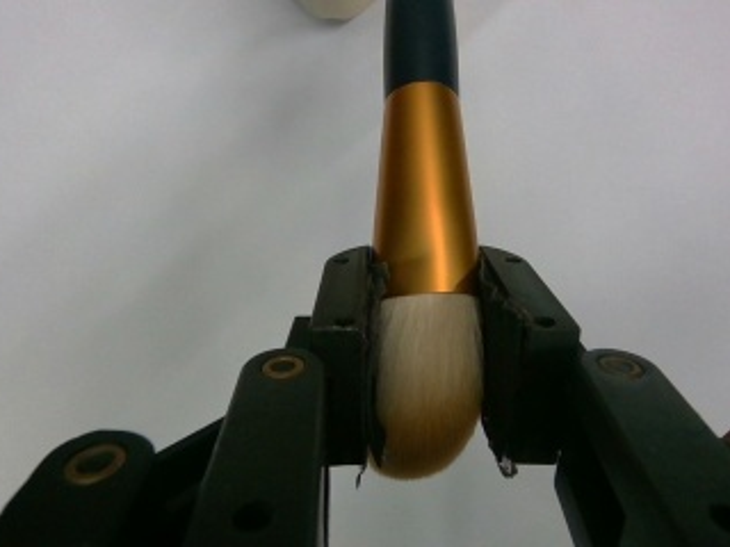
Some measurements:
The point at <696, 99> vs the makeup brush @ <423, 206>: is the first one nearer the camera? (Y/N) N
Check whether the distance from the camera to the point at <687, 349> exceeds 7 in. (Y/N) Y
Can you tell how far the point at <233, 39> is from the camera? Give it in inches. 10.0 in
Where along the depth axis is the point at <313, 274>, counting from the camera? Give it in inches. 10.2 in
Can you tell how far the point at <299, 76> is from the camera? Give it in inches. 10.0 in
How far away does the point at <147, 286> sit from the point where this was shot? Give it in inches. 10.3 in
